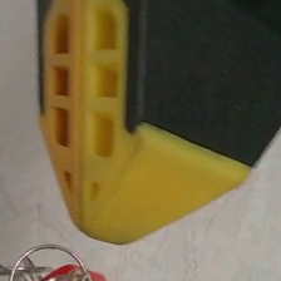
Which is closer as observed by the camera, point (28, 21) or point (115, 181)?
point (115, 181)

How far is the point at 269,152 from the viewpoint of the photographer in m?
0.356

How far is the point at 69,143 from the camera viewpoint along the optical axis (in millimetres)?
126

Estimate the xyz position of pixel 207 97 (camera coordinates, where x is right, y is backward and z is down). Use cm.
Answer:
(1.4, -10.7, -0.9)

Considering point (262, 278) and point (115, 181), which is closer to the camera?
point (115, 181)

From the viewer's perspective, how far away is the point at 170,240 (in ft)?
1.101

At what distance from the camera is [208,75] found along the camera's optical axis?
0.106m

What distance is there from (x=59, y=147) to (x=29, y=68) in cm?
28.5

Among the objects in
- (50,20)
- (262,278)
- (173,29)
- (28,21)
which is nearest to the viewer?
(173,29)

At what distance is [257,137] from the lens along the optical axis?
11.7 centimetres

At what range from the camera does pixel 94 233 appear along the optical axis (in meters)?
0.121

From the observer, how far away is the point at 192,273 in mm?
325

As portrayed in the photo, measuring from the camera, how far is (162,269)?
328 mm

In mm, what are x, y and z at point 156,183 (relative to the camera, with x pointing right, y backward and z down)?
(3, -110, 10)

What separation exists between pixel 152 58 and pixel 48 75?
0.044m

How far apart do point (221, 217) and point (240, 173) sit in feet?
0.757

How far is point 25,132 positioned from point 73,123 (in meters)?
0.264

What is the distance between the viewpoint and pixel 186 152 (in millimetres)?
105

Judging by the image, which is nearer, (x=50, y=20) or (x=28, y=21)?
(x=50, y=20)

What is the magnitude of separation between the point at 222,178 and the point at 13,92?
30.7 cm

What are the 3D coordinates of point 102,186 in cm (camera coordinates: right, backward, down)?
(-0.9, -11.3, 1.1)

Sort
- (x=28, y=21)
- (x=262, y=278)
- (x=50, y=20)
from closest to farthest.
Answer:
(x=50, y=20), (x=262, y=278), (x=28, y=21)

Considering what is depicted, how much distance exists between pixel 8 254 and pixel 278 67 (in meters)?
0.270
